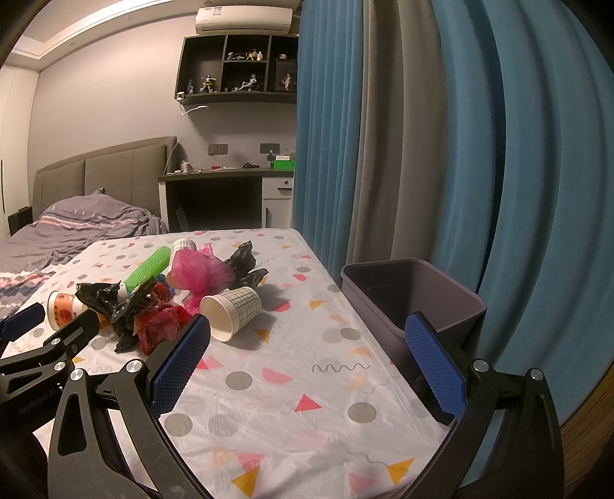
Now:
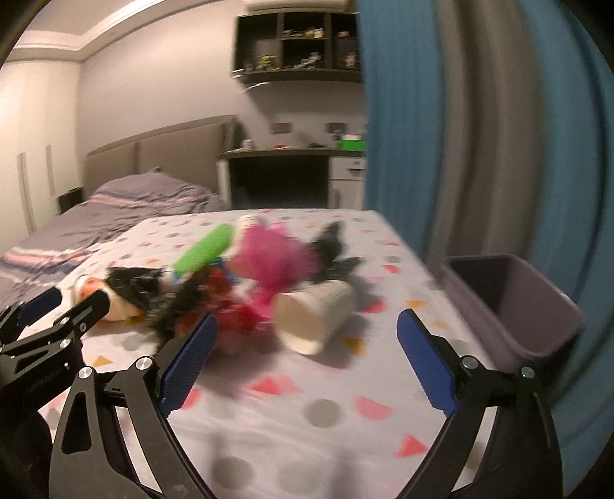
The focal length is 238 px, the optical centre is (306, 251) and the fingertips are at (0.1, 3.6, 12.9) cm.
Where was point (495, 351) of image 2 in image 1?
[381, 335]
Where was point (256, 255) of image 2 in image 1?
[186, 271]
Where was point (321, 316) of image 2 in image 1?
[234, 314]
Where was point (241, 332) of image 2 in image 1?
[177, 326]
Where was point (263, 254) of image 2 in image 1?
[192, 270]
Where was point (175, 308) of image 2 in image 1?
[131, 308]
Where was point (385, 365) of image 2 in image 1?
[287, 347]
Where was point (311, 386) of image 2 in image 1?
[229, 363]
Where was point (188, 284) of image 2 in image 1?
[139, 294]
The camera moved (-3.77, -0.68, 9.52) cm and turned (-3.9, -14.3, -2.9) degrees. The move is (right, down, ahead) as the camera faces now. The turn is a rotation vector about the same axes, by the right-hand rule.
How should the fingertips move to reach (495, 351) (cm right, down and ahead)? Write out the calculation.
Match in image 1: (381, 335)
Lens distortion: too large to triangulate
Depth ≈ 17.1 cm
Right of the camera ≈ 19.6 cm
Down from the camera ≈ 10.3 cm
From the fingertips = (right, down, depth) - fingertips = (19.6, 10.3, 17.1) - (0.1, 3.6, 12.9) = (19.5, 6.7, 4.2) cm
Between the fingers? no
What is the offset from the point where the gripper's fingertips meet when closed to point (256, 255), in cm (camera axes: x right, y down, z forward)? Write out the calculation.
Match in image 1: (186, 271)
Lens distortion: small
Corrected for the turn = (186, 271) rotated by (3.9, 14.3, 2.9) degrees = (253, 250)
Disparity in y = 250 - 255 = -5 px, too small to triangulate
Depth ≈ 25.1 cm
Right of the camera = (x - centre x) · depth / focal length = (256 - 306) · 25.1 / 238 = -5.3 cm
Down from the camera = (y - centre y) · depth / focal length = (255 - 251) · 25.1 / 238 = 0.4 cm
From the fingertips = (right, down, depth) - fingertips = (-5.3, 0.4, 25.1) - (0.1, 3.6, 12.9) = (-5.4, -3.2, 12.2) cm
Between the fingers? no
